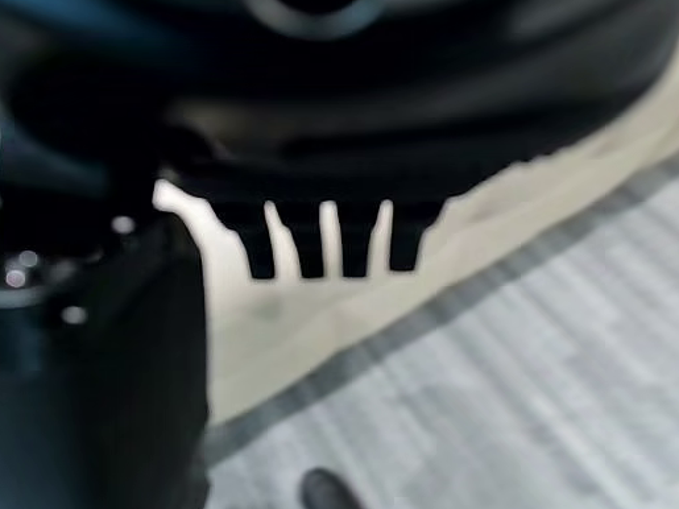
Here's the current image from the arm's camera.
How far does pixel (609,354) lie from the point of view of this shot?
~60.5 centimetres
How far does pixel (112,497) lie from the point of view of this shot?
~7.9 centimetres
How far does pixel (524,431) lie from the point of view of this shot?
~56.4 centimetres
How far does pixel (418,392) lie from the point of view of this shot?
~60.6 centimetres
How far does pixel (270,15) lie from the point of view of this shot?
~4.5 centimetres
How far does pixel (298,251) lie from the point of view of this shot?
~13.0 centimetres
